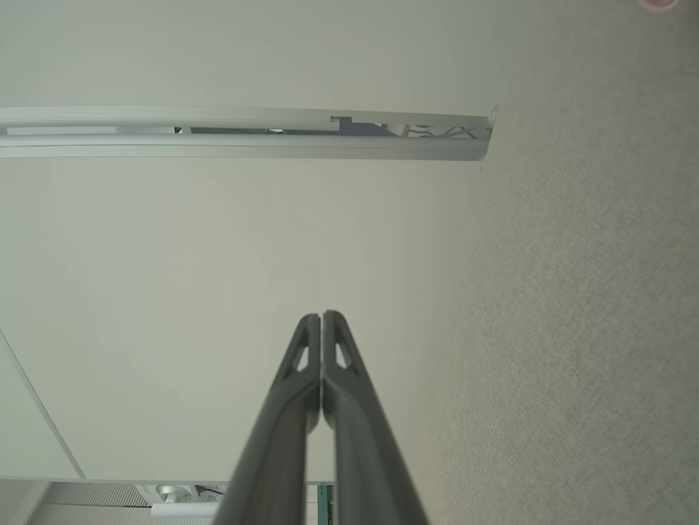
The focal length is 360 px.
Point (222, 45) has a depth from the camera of 42.9 cm.
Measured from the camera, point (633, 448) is 17.8 cm away.
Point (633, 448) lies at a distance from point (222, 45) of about 52.6 cm.
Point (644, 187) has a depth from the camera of 18.3 cm.
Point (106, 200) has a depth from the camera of 49.1 cm.
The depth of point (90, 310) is 57.9 cm.
